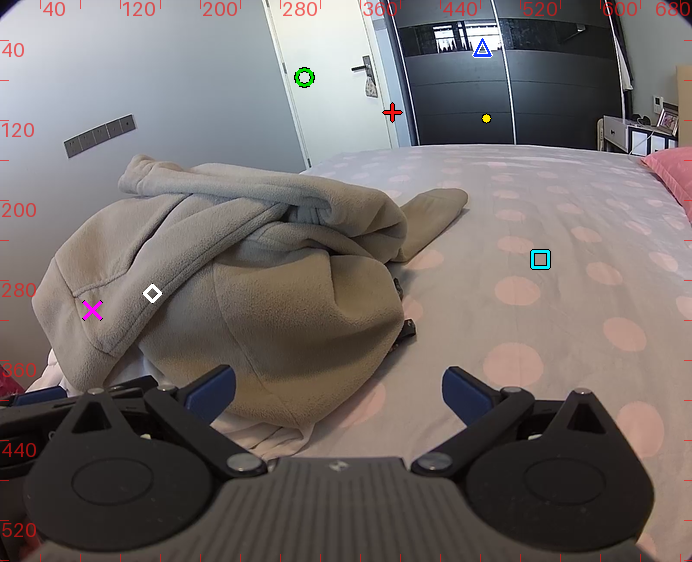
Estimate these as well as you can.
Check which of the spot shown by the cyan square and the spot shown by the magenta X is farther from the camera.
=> The spot shown by the cyan square
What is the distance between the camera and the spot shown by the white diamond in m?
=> About 0.29 m
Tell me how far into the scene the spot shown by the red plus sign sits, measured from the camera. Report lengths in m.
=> About 2.07 m
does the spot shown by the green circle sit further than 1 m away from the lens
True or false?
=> True
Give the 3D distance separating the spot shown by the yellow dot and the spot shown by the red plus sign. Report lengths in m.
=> About 0.67 m
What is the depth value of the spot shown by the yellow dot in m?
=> About 1.85 m
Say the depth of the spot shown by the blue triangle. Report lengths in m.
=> About 1.56 m
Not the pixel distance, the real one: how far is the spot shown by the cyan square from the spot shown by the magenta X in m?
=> About 0.65 m
